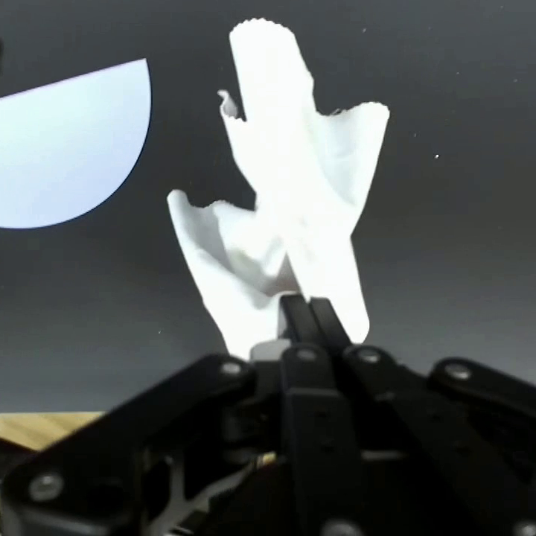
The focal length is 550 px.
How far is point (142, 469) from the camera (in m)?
0.094
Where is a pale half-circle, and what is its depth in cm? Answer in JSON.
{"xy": [45, 146], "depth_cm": 47.1}
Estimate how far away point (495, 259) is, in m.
0.548
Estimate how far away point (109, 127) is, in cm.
46.3
